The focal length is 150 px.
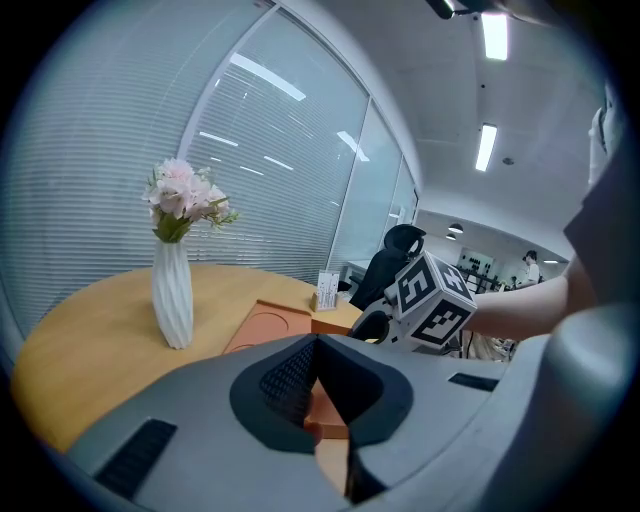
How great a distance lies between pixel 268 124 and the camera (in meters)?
0.599

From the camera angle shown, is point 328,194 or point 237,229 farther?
point 328,194

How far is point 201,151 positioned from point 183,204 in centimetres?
59.1

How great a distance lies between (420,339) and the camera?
134 millimetres

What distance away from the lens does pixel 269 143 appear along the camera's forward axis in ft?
2.128

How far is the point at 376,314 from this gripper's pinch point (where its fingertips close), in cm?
15.5

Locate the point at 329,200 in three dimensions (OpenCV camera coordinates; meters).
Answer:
(0.067, -0.432, 1.107)

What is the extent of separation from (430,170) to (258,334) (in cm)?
465.2

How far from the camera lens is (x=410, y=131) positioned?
1.843 m

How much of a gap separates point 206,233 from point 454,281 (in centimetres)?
82.6

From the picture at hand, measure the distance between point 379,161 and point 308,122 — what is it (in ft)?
3.354

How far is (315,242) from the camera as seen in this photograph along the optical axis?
3.767ft

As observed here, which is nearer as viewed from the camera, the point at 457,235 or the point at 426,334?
the point at 426,334

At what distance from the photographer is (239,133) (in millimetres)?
530

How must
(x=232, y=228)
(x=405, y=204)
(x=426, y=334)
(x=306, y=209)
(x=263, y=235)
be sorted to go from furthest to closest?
(x=405, y=204)
(x=306, y=209)
(x=263, y=235)
(x=232, y=228)
(x=426, y=334)

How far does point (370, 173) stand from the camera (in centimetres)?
138.1

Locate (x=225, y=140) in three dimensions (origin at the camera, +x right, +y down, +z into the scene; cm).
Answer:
(-42.1, -51.7, 50.3)

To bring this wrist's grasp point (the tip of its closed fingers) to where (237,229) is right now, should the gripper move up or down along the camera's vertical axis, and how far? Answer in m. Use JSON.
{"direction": "up", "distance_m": 0.192}

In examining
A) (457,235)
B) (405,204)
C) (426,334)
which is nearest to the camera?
(426,334)

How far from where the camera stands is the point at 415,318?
0.131m

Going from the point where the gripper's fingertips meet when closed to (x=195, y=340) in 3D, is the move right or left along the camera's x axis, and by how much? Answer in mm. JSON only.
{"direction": "left", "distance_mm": 284}

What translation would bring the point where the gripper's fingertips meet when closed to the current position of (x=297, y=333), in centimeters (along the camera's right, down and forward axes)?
(-5.6, 10.4, 17.9)

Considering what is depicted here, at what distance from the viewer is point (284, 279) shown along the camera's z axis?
0.734 metres

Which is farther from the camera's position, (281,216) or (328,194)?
(328,194)

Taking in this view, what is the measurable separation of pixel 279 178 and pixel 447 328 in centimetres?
89.8

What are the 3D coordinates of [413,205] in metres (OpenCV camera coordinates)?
(2.118, -1.180, 3.035)

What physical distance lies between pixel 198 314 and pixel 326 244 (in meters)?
1.035
